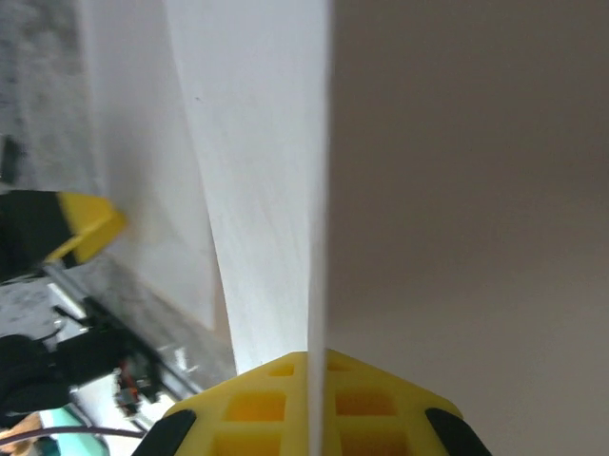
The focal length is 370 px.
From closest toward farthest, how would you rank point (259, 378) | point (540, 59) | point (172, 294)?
point (259, 378)
point (540, 59)
point (172, 294)

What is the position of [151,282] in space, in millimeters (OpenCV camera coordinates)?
(-159, 56, 382)

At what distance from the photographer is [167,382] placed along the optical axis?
41.3cm

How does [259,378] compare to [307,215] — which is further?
[307,215]

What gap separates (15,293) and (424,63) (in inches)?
30.65

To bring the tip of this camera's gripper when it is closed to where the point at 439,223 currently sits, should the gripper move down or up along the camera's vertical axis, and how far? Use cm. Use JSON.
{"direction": "up", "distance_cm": 3.8}

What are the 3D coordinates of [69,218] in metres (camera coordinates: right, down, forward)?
(-0.180, -0.007, 0.281)

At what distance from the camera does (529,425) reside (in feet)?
0.52

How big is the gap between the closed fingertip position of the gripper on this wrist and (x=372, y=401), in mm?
25

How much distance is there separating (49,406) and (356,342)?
0.39 meters

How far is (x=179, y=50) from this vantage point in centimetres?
26.4

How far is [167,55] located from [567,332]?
296 mm

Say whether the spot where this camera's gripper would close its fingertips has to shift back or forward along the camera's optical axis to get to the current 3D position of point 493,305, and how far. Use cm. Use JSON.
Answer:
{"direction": "forward", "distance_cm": 6.4}

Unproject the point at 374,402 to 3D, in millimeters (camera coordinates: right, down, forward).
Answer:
(13, 34, 71)

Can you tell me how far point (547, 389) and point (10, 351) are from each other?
1.600 feet

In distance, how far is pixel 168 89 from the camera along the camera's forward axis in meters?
0.28

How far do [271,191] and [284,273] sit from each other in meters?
0.05

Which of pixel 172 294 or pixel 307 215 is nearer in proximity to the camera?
pixel 307 215

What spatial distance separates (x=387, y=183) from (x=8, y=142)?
0.34m

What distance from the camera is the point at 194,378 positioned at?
36.7 centimetres

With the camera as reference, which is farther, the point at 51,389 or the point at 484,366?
the point at 51,389

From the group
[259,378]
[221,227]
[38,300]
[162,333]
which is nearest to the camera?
[259,378]

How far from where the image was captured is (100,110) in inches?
14.67

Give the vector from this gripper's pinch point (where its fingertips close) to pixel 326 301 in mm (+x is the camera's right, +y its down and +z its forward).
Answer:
(11, 8, 127)

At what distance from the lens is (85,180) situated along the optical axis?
0.44 m

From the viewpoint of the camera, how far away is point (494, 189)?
0.481ft

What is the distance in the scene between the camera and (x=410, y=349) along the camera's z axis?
0.19 meters
